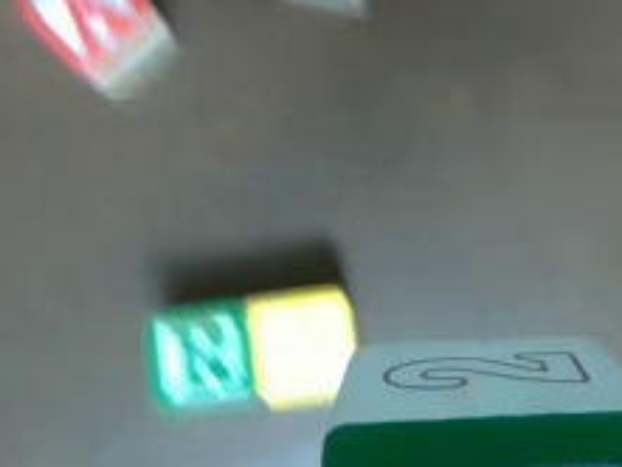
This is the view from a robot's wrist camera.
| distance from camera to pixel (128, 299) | 12.3 inches |
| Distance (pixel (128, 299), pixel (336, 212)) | 2.9 inches |
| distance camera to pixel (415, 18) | 12.2 inches |
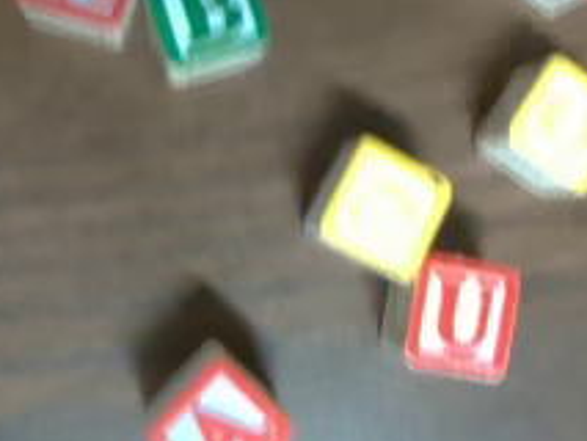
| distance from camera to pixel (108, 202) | 10.7 inches |
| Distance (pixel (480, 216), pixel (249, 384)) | 3.7 inches |
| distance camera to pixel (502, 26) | 11.4 inches |
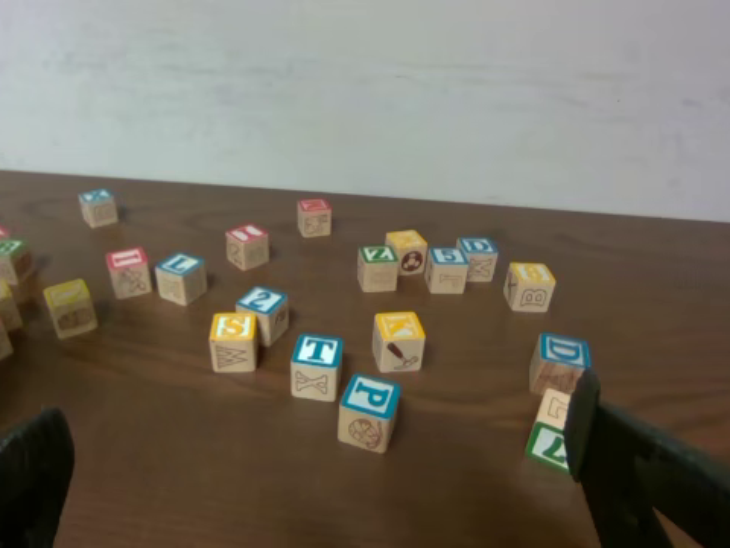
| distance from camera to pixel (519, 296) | 16.7 inches |
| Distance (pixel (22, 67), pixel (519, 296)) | 24.5 inches |
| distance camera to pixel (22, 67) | 22.0 inches |
